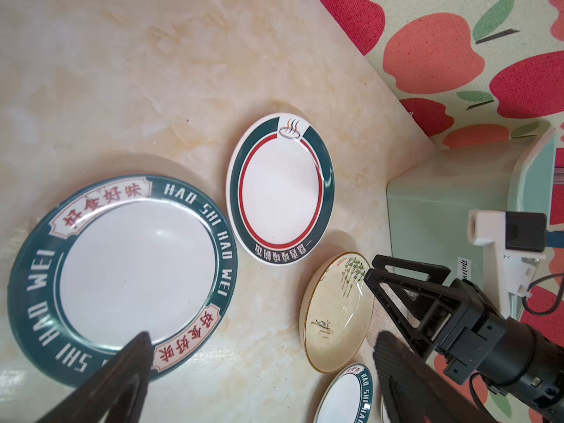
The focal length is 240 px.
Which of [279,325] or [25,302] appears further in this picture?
[279,325]

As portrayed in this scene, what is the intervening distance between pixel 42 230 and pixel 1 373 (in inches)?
4.24

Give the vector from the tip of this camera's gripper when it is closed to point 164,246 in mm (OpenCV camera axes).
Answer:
(-110, -17, 133)

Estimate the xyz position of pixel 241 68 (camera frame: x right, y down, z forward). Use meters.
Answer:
(-0.048, -0.155, 0.269)

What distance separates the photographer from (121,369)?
0.071 meters

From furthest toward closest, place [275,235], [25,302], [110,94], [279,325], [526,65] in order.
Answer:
1. [526,65]
2. [279,325]
3. [275,235]
4. [110,94]
5. [25,302]

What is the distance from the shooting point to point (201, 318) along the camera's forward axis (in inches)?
10.02

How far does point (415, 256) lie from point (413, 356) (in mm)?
476

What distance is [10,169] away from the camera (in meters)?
0.157

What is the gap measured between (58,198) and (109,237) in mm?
46

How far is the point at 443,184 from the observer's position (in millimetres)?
425

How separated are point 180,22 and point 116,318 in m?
0.270

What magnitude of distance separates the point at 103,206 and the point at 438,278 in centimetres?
35.2

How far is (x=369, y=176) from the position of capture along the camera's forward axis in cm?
45.7

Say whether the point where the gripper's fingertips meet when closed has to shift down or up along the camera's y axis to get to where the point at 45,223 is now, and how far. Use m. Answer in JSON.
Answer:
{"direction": "up", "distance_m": 0.041}

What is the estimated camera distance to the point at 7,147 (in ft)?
0.510

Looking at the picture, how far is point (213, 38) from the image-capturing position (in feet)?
0.802

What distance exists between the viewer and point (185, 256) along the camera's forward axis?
243mm

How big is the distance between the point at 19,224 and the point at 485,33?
59.2 centimetres

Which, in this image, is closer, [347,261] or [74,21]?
[74,21]

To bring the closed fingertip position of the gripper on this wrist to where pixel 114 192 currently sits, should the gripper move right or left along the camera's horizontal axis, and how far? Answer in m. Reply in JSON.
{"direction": "left", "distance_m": 0.134}

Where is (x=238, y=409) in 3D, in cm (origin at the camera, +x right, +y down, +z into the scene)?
(-5.8, 24.1, 30.9)

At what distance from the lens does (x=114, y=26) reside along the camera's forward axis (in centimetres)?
18.9

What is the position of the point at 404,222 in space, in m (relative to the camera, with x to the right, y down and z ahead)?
(0.242, 0.019, 0.491)

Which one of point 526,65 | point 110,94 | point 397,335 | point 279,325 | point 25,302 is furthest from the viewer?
point 397,335

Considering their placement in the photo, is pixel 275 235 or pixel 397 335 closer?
pixel 275 235

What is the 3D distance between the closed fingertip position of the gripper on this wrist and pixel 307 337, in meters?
0.305
